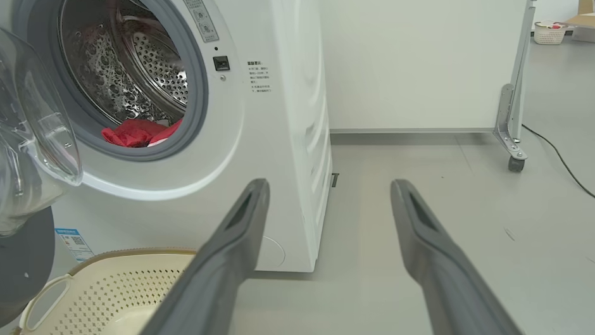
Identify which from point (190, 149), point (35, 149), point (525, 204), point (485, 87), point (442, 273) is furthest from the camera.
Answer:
point (485, 87)

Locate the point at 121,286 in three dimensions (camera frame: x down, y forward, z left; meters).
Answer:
(0.233, 0.608, 0.343)

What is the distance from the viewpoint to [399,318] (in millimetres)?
519

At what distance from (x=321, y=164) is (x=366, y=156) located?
37.5cm

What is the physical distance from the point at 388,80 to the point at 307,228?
25.57 inches

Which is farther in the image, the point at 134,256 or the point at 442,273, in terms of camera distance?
the point at 134,256

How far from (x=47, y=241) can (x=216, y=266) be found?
46.6cm

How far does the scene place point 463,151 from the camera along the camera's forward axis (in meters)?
1.02

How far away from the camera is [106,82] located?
2.020 feet

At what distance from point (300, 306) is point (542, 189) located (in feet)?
2.31

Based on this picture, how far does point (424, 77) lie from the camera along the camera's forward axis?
38.66 inches

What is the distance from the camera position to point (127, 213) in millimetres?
627

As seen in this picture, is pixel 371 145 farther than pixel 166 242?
Yes

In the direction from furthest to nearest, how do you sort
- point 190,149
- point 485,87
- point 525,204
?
point 485,87 → point 525,204 → point 190,149

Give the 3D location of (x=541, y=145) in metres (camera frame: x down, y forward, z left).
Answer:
(-0.075, 0.966, -0.806)

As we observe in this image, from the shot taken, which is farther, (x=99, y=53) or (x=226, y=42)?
(x=99, y=53)

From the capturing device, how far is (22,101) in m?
0.37

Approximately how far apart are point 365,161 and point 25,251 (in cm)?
88.9

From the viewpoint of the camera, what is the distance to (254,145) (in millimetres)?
501

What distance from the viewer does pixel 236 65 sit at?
0.45 meters

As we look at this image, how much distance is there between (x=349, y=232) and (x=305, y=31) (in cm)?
45.3

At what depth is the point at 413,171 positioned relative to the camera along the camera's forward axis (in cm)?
94.7

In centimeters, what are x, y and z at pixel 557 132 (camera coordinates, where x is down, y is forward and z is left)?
(-12.3, 100.7, -89.9)
